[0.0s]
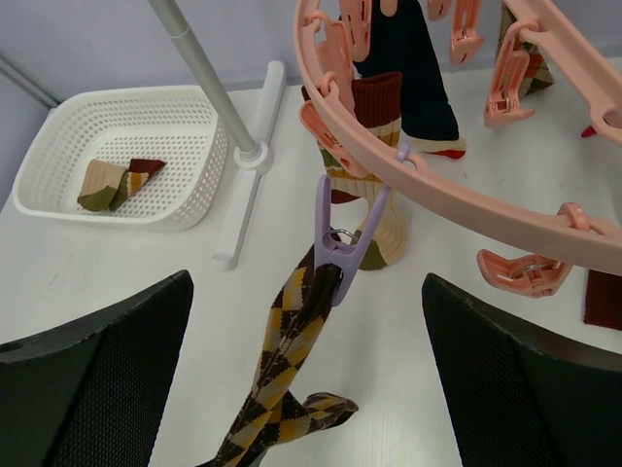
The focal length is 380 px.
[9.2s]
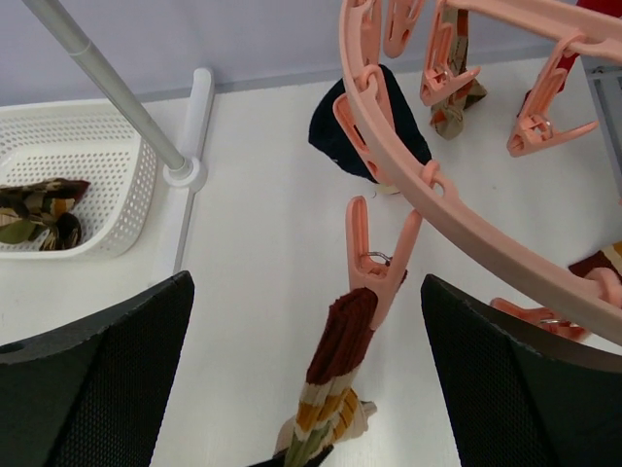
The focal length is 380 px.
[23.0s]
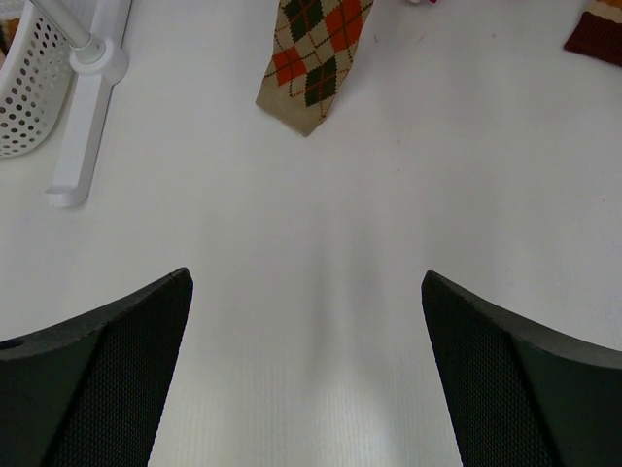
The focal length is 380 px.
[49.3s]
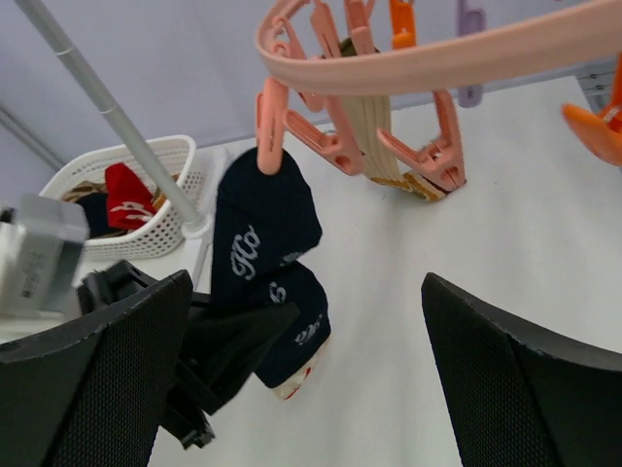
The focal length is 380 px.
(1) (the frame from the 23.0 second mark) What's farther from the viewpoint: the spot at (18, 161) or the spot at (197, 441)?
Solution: The spot at (18, 161).
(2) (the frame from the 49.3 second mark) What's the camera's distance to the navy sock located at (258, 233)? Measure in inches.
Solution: 9.4 inches.
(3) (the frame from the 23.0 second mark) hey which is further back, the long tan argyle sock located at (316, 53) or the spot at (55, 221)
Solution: The spot at (55, 221).
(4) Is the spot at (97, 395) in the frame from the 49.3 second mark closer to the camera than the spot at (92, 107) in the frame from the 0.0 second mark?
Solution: Yes.
